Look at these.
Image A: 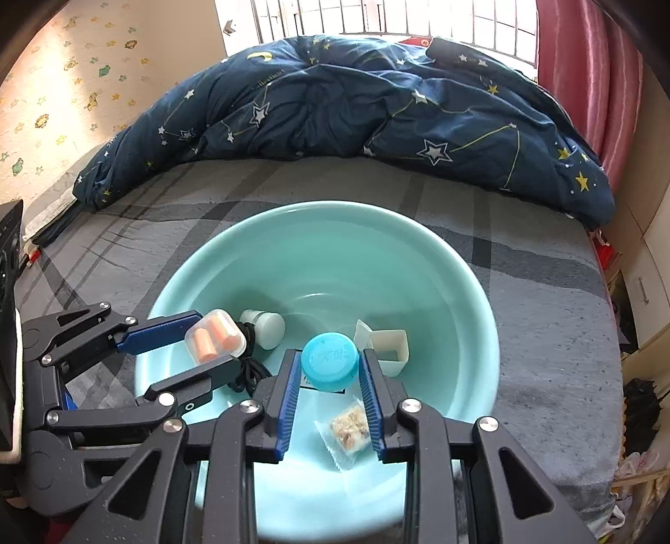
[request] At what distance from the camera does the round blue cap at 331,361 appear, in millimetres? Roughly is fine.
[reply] around 120 mm
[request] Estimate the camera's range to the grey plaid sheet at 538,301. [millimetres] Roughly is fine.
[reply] around 243 mm
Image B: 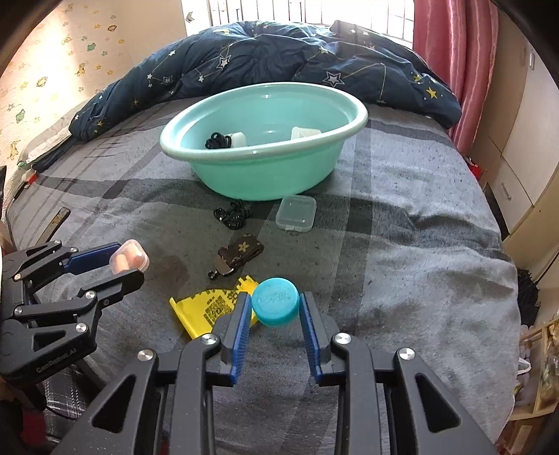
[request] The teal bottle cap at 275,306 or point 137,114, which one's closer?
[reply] the teal bottle cap at 275,306
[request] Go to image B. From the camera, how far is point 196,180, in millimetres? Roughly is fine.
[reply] around 298 mm
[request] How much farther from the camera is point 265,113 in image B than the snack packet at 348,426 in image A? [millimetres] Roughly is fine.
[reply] 157 mm
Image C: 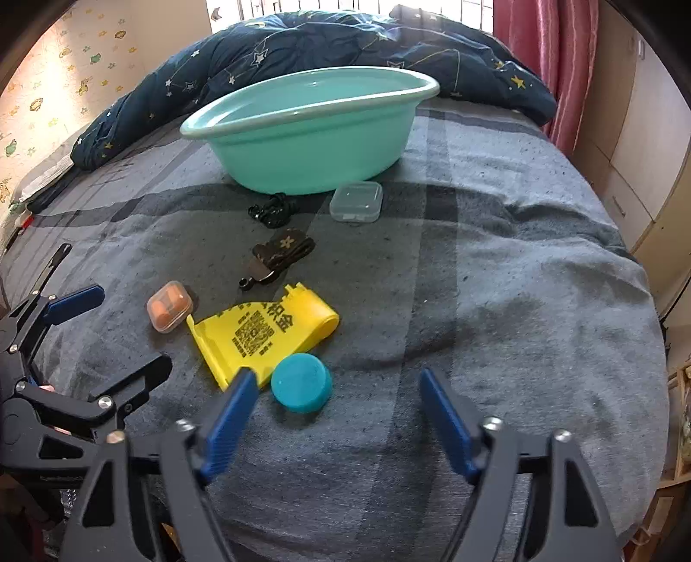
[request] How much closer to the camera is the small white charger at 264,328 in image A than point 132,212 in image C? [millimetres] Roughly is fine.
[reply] 37 mm
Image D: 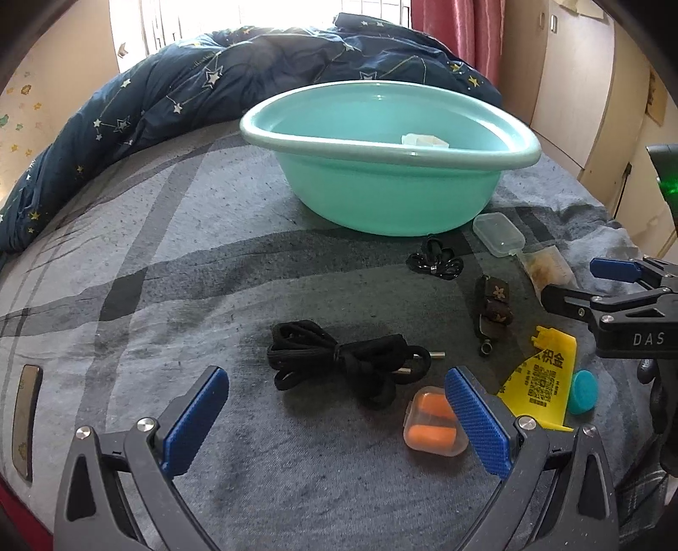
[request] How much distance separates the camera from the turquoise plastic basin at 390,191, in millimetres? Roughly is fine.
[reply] around 150 mm
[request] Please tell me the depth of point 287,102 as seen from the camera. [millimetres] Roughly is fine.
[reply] around 233 mm
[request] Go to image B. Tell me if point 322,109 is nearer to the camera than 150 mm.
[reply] no
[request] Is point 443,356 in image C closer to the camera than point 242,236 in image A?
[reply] yes
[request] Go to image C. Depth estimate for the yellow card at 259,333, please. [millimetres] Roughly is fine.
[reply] around 148 mm
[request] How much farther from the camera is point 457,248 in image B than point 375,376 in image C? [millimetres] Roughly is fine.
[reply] 42 mm
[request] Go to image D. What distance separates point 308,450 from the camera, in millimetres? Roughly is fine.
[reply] around 116 mm
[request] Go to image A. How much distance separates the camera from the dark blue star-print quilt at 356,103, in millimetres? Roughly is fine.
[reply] around 386 mm
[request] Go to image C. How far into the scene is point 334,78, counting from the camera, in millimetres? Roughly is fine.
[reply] around 283 mm
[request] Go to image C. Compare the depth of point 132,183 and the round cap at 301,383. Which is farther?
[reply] point 132,183
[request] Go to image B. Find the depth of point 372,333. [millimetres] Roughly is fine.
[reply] around 152 mm
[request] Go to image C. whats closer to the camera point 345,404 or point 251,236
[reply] point 345,404
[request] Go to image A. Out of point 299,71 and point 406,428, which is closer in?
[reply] point 406,428
